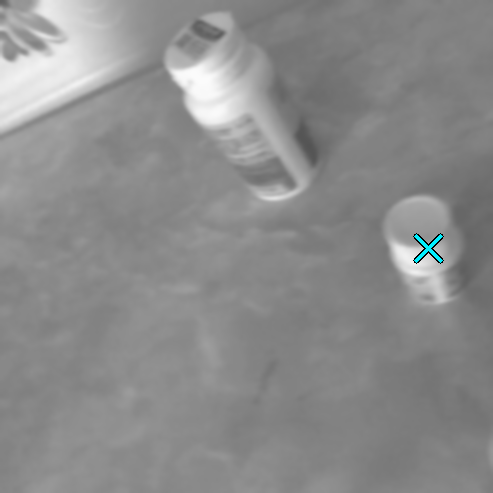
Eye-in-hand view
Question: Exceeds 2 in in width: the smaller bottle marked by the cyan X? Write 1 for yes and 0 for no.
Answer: 0

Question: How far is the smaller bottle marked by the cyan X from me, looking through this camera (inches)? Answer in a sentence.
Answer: I'd say 7.7 in.

